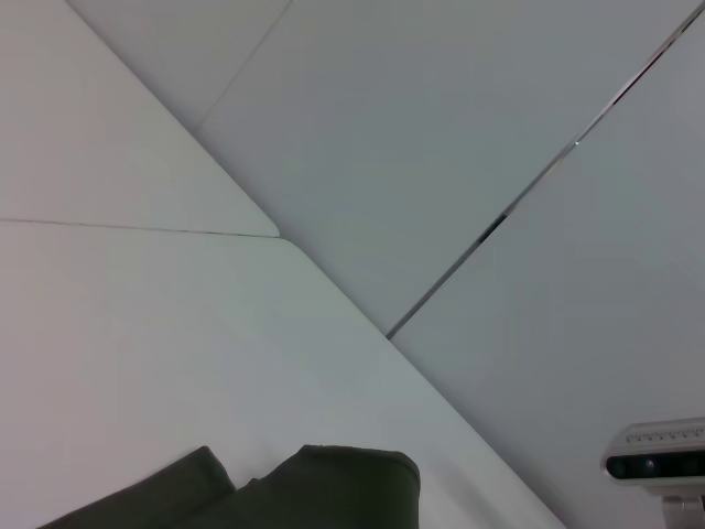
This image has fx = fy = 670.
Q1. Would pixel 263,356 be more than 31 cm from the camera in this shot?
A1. yes

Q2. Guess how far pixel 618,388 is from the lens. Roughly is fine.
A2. about 71 cm

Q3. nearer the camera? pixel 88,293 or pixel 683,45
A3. pixel 88,293

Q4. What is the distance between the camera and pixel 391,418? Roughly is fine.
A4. about 63 cm

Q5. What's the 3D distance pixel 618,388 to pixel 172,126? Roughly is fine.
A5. about 61 cm

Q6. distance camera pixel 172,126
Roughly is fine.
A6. about 86 cm

